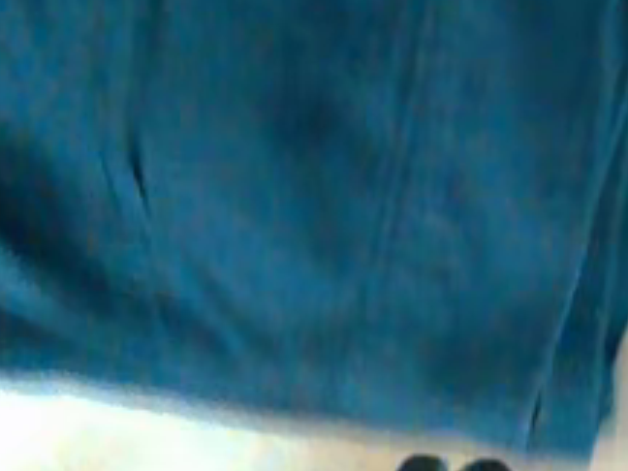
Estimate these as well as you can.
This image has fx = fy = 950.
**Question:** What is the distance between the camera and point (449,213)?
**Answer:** ~20.5 cm

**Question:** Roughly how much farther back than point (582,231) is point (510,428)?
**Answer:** ~3.3 cm

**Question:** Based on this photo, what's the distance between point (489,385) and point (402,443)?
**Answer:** ~5.1 cm

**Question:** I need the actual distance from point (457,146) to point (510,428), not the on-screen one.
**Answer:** ~7.6 cm

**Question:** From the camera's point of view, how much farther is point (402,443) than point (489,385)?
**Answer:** ~4.3 cm

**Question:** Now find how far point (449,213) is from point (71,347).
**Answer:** ~11.6 cm

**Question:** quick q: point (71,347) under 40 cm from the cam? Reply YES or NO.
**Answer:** YES

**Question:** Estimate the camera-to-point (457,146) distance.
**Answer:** ~19.7 cm

